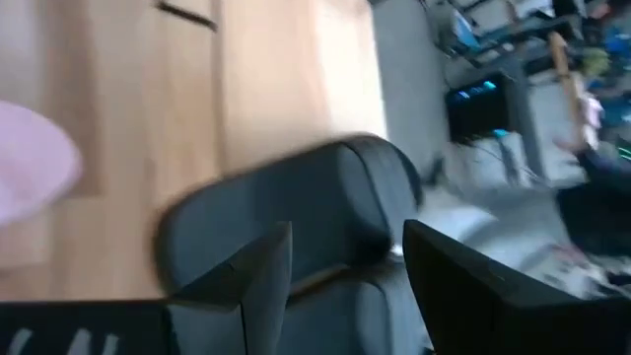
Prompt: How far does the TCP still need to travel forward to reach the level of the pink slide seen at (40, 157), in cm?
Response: 13.7

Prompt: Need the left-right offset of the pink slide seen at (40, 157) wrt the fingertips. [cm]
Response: left by 22.8

